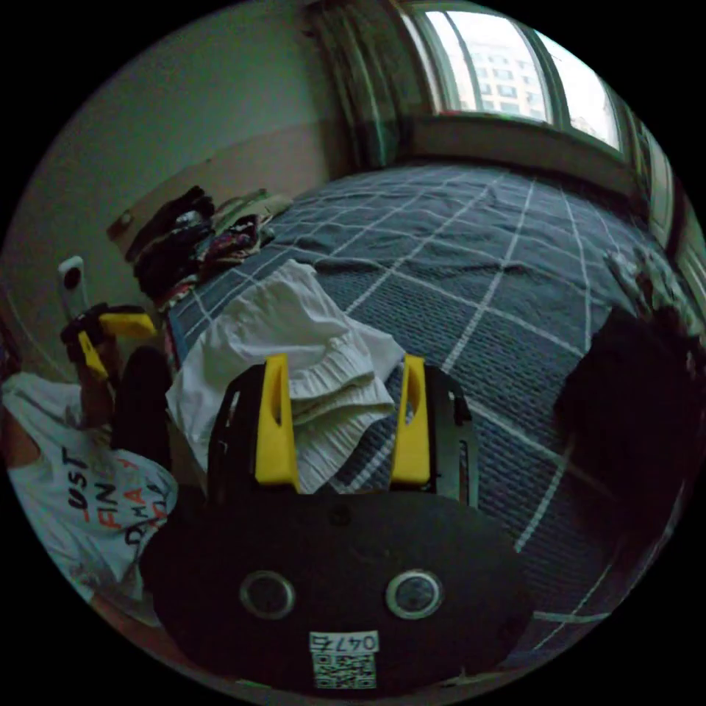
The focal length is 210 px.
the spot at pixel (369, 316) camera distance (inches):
13.9
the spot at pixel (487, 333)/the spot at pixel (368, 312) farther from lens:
spot at pixel (368, 312)
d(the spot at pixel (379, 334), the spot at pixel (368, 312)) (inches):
3.5
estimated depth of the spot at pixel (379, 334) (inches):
11.2
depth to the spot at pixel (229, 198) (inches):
41.7
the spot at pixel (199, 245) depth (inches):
26.3
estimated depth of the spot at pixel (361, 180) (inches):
42.4
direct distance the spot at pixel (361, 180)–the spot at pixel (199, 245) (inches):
42.6
